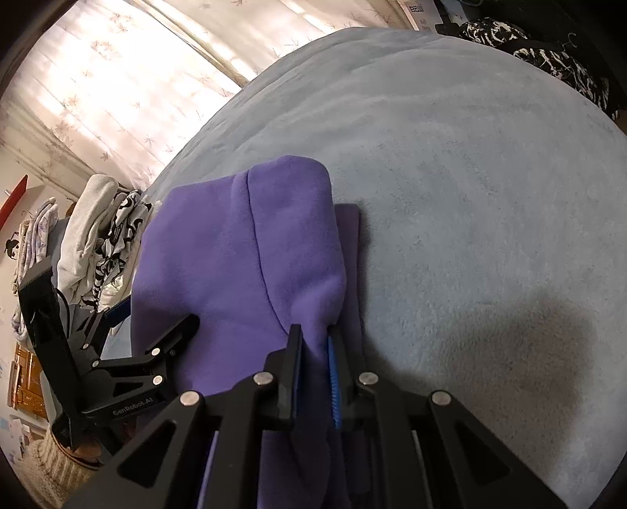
Range to pixel (180, 295), in cm? No need to be exact. Number only.
=> 16
How much extra distance from the camera does pixel (183, 293) have compared with pixel (389, 458), in cm? No need to be exact. Number only.
=> 12
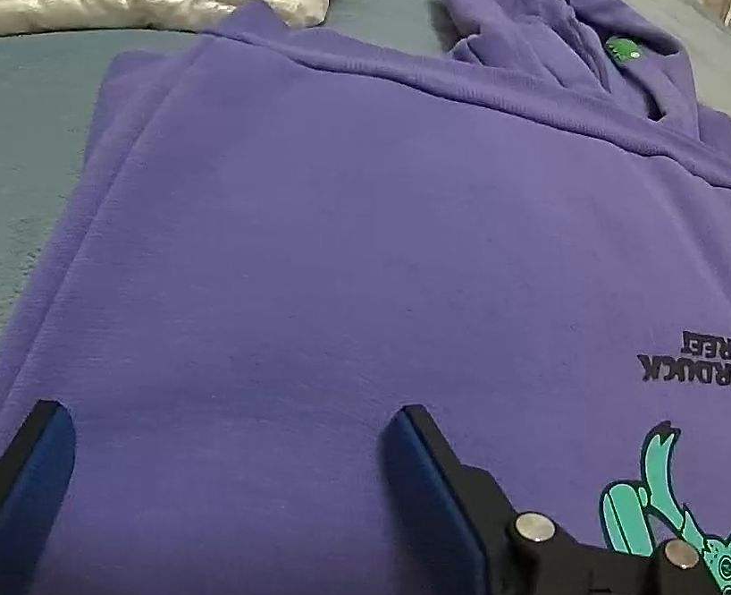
Range to pixel (536, 499), in cm? No need to be exact. Number only.
=> 12
How much extra distance from the camera does pixel (503, 139) have compared with pixel (151, 390), in cm? No need to be exact. Number only.
=> 9
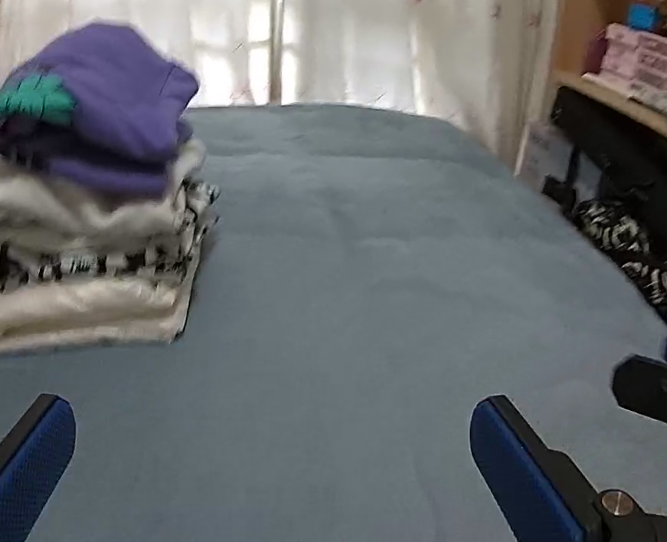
Range to pixel (614, 483), in cm? No need to be exact. Number only.
=> 42
How much extra distance from the camera does pixel (581, 211) have compared with pixel (501, 343), in cm? No need to be exact. Number only.
=> 60
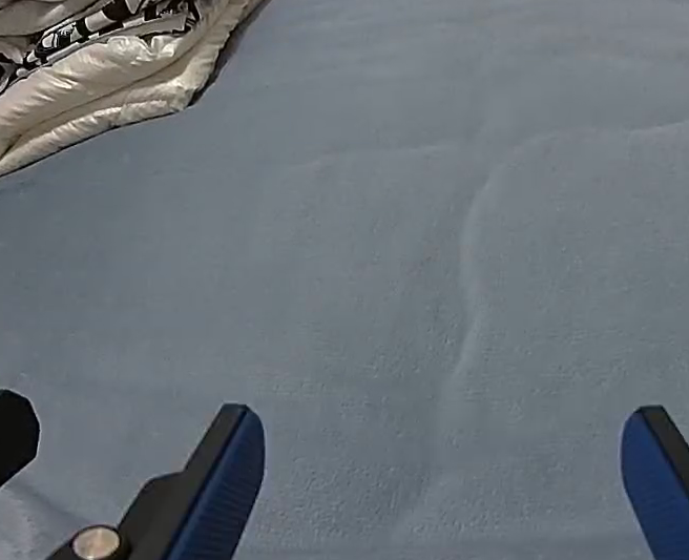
Range to pixel (131, 188), in cm? No need to be exact. Number only.
=> 49
How much extra distance from the camera does pixel (463, 227) have compared with pixel (357, 474), in cm? No need to be exact. Number only.
=> 7
